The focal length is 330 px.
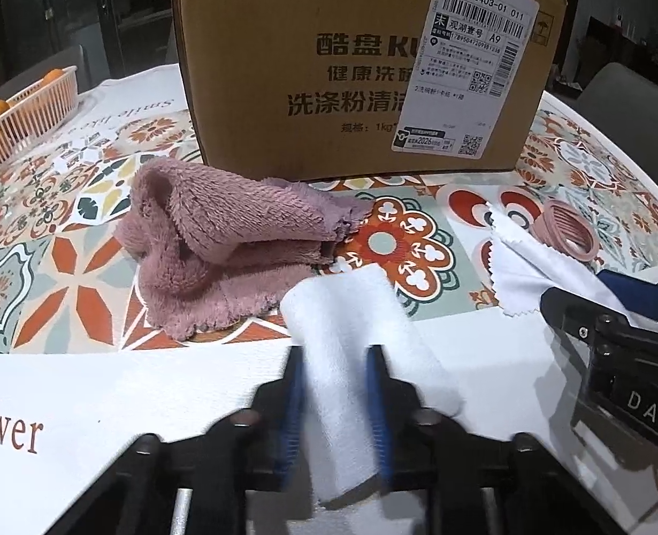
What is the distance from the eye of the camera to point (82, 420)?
104 mm

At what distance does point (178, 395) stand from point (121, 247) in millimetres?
105

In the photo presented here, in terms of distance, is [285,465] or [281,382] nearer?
[285,465]

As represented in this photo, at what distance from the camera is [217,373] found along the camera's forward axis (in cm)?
12.5

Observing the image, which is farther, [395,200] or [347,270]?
[395,200]

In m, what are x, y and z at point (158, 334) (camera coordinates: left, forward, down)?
(0.079, 0.135, 0.031)

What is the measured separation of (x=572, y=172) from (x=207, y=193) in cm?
31.4

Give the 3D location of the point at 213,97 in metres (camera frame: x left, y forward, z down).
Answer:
(0.060, 0.146, -0.088)

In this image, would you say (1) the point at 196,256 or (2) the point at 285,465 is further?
(1) the point at 196,256

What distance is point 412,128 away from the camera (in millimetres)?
186

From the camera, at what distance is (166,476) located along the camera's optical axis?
0.06m

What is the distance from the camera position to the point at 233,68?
0.449ft

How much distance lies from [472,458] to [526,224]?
0.585 ft

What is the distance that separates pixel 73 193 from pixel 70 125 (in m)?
0.25

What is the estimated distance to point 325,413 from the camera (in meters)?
0.11

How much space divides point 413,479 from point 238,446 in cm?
4.1

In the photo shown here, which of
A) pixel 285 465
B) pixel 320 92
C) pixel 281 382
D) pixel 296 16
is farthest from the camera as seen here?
pixel 320 92

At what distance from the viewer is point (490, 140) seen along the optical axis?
0.20 meters

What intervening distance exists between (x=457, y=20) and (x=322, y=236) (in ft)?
0.46

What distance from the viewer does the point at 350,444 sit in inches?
4.02

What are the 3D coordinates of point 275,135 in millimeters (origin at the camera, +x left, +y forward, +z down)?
(30, 174, -74)

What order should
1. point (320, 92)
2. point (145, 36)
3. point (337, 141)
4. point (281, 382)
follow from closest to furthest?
1. point (281, 382)
2. point (320, 92)
3. point (337, 141)
4. point (145, 36)

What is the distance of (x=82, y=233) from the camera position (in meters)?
0.18
